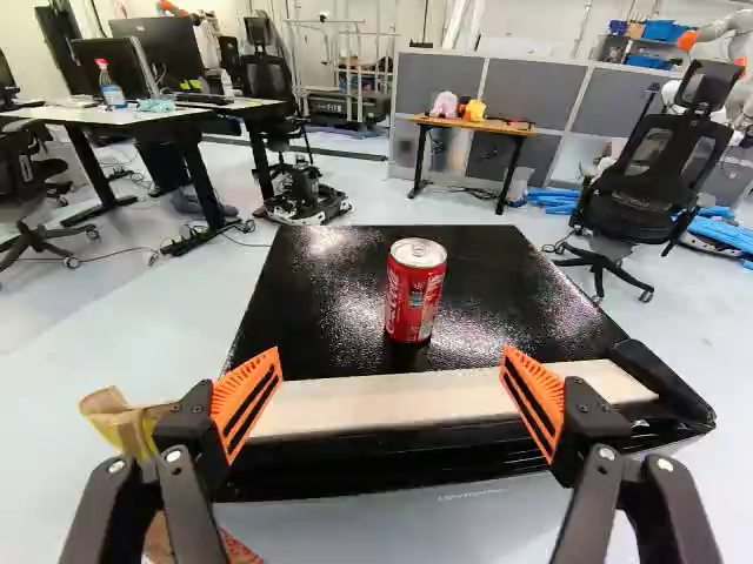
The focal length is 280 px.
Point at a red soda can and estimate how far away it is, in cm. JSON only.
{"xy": [417, 261], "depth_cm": 26.0}
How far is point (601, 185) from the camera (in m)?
1.559
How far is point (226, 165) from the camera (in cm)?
339.0
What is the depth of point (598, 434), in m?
0.112
